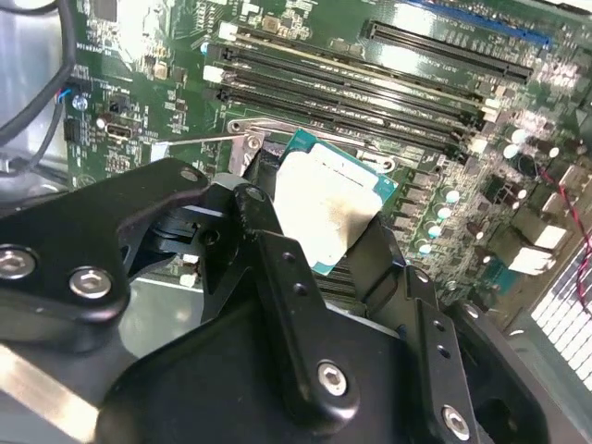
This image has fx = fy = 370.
<question>Compare the depth of the surface at (x=491, y=271) and the surface at (x=406, y=400); which is closer to the camera?</question>
<answer>The surface at (x=406, y=400)</answer>
<question>Measured from the camera, is the surface at (x=276, y=397) farther than the surface at (x=485, y=196)? (yes/no)</question>
<answer>No</answer>
<question>The surface at (x=450, y=214) vs the surface at (x=342, y=426), which is nearer the lens?</question>
<answer>The surface at (x=342, y=426)</answer>
<question>Distance of the surface at (x=507, y=114) from the lens in inches?</question>
<answer>8.3in</answer>
<question>distance the surface at (x=406, y=400) and the surface at (x=485, y=196)
[inches]</question>
<answer>7.8in</answer>
